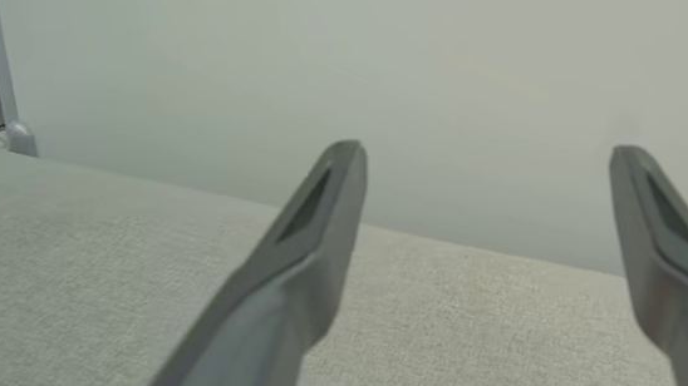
How far away does pixel (128,332) sit from the point where this was shot in inches?
Answer: Around 15.8 in
How much distance separates the camera from pixel (406,82) in inches?
Answer: Around 26.1 in
Am I right that pixel (258,117) is closer to the camera than pixel (686,265), or not? Answer yes or no.
Answer: No
How much farther from the camera is pixel (435,262) than pixel (273,255) in inches?
Answer: Around 15.3 in
